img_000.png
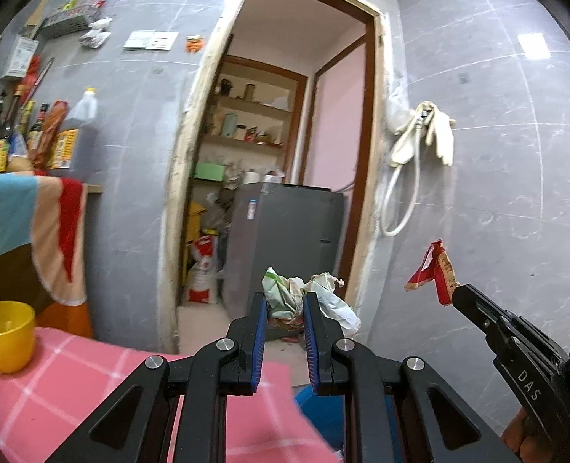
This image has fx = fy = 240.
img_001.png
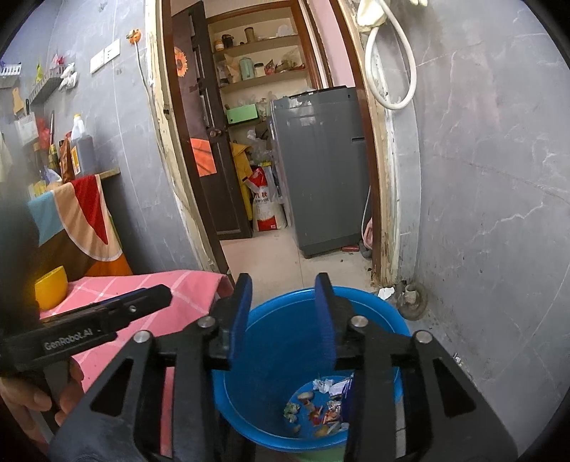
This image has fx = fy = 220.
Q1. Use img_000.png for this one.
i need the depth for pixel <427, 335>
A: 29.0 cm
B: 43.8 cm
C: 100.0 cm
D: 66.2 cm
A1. D

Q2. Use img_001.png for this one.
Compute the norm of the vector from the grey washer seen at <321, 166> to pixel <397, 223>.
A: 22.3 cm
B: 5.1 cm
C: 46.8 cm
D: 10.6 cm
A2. C

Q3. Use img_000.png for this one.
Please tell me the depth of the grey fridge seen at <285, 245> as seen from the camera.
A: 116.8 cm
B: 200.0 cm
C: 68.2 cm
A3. A

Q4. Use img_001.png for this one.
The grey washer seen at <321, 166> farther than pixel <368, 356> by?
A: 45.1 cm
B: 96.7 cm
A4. B

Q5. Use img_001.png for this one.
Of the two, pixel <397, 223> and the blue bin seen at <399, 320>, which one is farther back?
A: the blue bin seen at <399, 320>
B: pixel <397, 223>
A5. B

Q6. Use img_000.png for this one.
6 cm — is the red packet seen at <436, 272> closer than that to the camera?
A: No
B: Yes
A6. A

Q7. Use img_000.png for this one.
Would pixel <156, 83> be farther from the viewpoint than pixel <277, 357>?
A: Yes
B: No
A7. B

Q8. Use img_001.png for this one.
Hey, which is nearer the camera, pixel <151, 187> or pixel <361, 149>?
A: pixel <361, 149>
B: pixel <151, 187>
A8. B

